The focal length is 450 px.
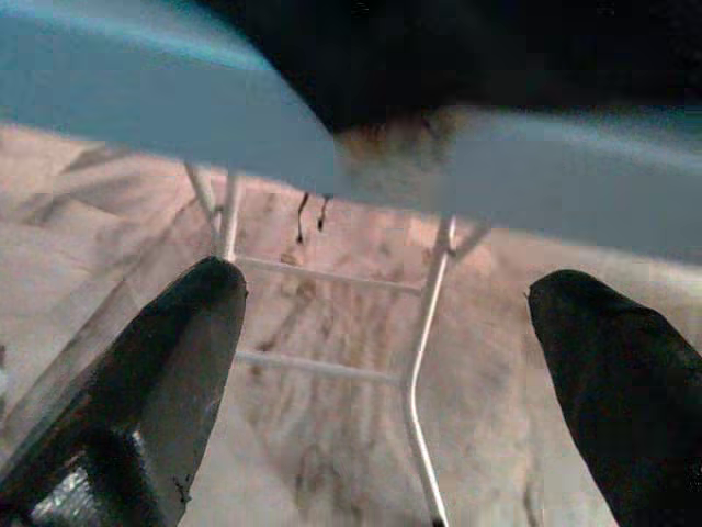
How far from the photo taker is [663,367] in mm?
64

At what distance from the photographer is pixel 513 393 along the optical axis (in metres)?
0.918

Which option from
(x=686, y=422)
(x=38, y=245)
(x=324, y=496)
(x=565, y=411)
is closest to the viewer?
(x=686, y=422)

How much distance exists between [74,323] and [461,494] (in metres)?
0.783

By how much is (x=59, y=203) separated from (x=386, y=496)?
0.995 meters

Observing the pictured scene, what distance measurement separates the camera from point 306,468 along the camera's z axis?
749 mm

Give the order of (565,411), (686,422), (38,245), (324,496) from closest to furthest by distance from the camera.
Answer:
(686,422) < (565,411) < (324,496) < (38,245)

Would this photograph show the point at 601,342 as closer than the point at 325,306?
Yes

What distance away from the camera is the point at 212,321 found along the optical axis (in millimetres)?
77

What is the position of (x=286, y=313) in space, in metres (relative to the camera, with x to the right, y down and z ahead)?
(-0.137, 0.113, 0.955)

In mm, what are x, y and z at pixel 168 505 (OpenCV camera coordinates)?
(-27, 36, 65)

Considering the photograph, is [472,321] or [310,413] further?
[472,321]

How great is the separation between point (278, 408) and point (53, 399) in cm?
38.3

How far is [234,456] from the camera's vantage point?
29.22 inches

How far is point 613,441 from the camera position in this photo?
7.1cm

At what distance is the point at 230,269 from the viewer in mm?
99

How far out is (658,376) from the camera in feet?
0.208

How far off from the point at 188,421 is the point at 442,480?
0.805 m

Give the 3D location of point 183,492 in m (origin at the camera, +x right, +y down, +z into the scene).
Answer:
(-0.027, 0.037, 0.071)

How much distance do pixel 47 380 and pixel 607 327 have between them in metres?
0.935

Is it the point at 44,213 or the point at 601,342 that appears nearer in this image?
the point at 601,342

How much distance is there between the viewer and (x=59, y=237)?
1003mm

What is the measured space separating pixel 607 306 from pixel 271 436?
77.8 centimetres
